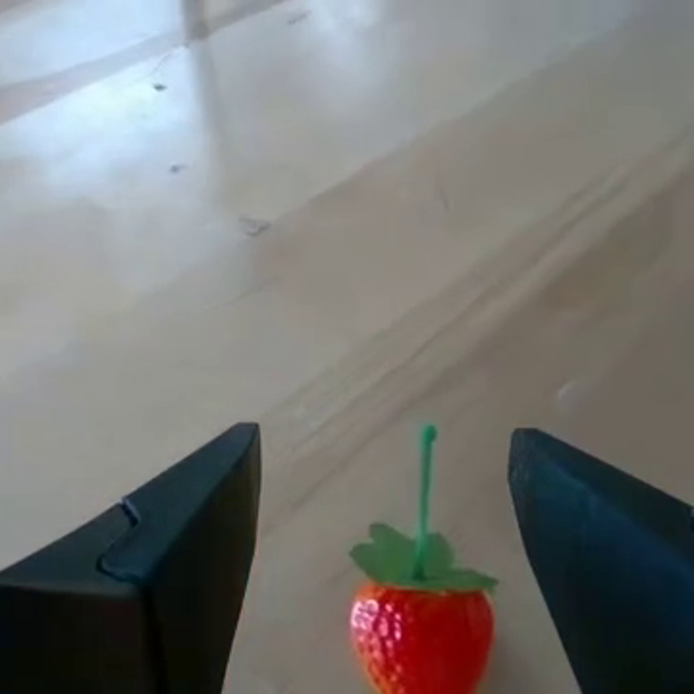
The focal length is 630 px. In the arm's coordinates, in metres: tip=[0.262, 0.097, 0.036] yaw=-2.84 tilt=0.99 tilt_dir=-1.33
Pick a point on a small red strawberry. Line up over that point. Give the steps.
Small red strawberry: at (421, 627)
Going straight down, the gripper lands at: (359, 527)
Error right in the picture ≈ 0.008 m
Error up in the picture ≈ -0.024 m
Picture right, in the arm's axes = (cos(yaw), sin(yaw)) = (cos(-2.84), sin(-2.84)) = (-0.955, -0.297)
Picture up, in the arm's axes = (-sin(yaw), cos(yaw)) = (0.297, -0.955)
Move = error right · picture right + error up · picture up = 0.008 · (-0.955, -0.297) + (-0.024) · (0.297, -0.955) = (-0.015, 0.021) m
New position = tip + move = (0.262, 0.097) + (-0.015, 0.021) = (0.247, 0.118) m
Distance to move = √((-0.015)² + 0.021²) = 0.026 m
Lined up before the move (within 0.02 m)? 0.026 ≥ 0.02, so no
